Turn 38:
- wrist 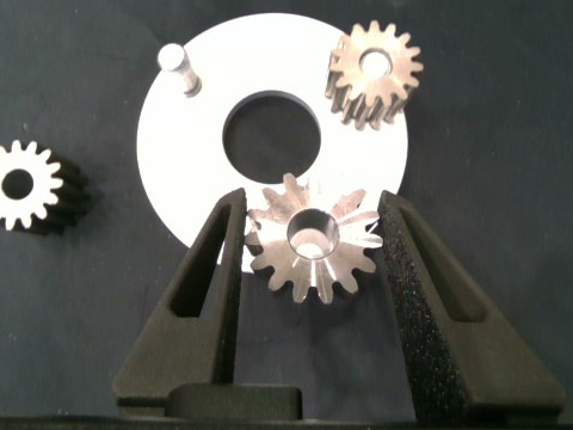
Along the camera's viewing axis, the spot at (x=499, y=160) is 8.0in out.
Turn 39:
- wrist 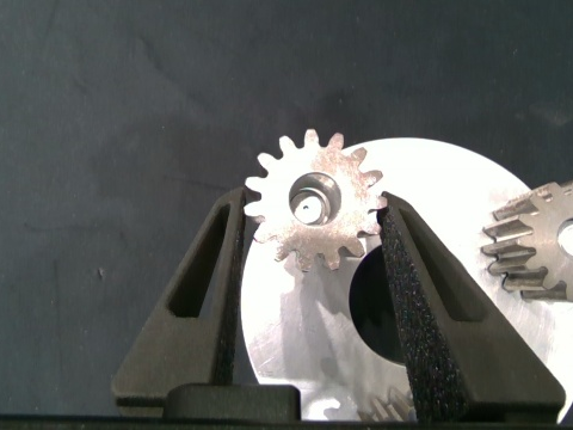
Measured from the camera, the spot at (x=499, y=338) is 2.9in away.
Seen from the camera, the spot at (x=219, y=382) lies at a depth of 2.7in.
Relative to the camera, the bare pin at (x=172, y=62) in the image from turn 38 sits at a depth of 6.9in.
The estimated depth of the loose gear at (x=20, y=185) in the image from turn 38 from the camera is 7.1in.
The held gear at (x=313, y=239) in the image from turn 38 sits 4.9in from the camera.
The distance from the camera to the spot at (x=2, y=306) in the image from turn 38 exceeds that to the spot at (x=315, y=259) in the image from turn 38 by 2.9in.
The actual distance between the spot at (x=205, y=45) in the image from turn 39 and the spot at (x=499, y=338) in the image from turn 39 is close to 6.9in.
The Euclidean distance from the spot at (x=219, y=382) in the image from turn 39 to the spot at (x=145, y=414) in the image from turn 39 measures 0.5in.
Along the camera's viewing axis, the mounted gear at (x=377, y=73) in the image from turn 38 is 6.7in out.
